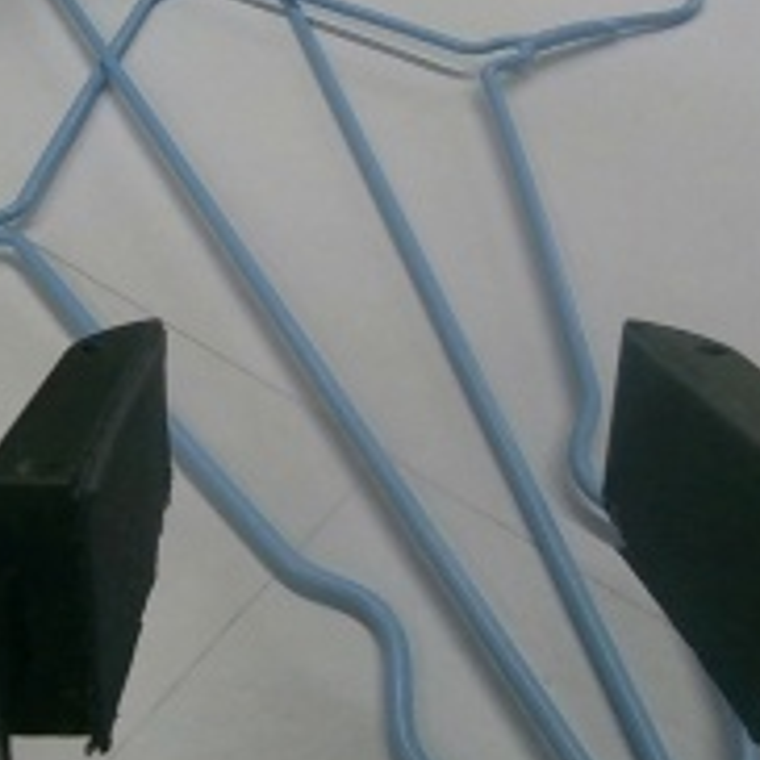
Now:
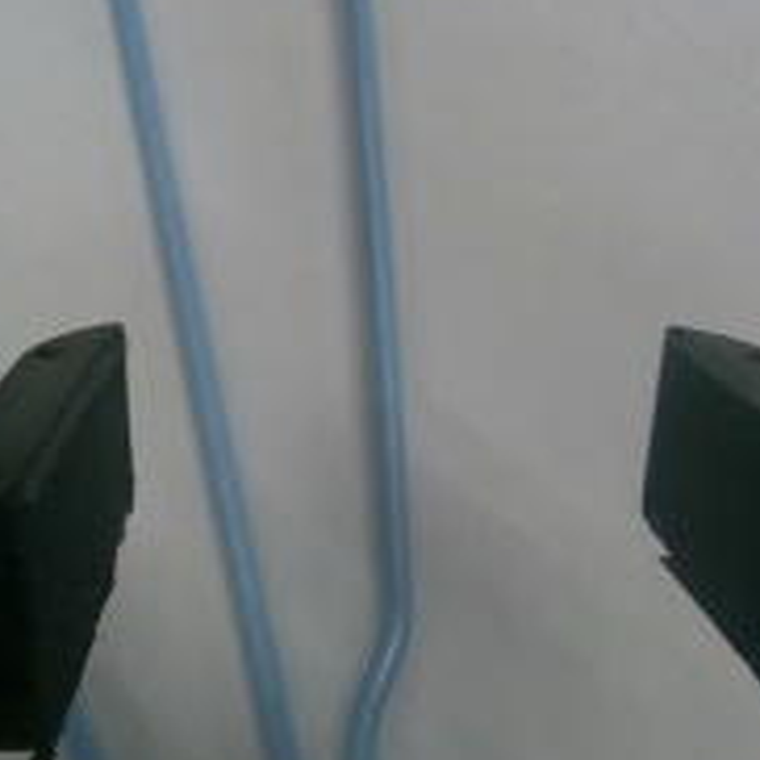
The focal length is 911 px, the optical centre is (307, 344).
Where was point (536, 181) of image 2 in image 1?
[636, 182]
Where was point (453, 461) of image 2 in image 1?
[613, 326]
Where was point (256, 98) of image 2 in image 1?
[441, 159]
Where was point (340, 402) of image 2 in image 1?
[528, 301]
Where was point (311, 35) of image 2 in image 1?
[470, 127]
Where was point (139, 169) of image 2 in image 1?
[373, 198]
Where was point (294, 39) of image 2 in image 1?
[460, 130]
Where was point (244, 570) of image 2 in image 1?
[480, 388]
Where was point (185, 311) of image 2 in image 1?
[416, 260]
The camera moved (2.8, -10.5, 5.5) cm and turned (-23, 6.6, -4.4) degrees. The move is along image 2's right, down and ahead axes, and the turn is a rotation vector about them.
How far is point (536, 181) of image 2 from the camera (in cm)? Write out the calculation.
In image 1: (636, 182)
Lens distortion: small
Corrected for the turn = (636, 182) rotated by (23, -6.6, 4.4) degrees = (592, -206)
Parallax in y = -206 - 181 = -387 px
Pixels from centre = -206 - 344 = -550 px
Depth = (focal length * move down - pixels from centre * move ahead) / parallax = (911 * (-10.5) - (-550) * 5.5) / (-387) = (-9565.5 - (-3025)) / (-387) = -6540.5 / (-387) = 16.9 cm
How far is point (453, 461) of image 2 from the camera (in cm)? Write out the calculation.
In image 1: (613, 326)
Lens distortion: small
Corrected for the turn = (613, 326) rotated by (23, -6.6, 4.4) degrees = (536, -35)
Parallax in y = -35 - 461 = -496 px
Pixels from centre = -35 - 344 = -379 px
Depth = (focal length * move down - pixels from centre * move ahead) / parallax = (911 * (-10.5) - (-379) * 5.5) / (-496) = (-9565.5 - (-2084.5)) / (-496) = -7481 / (-496) = 15.1 cm
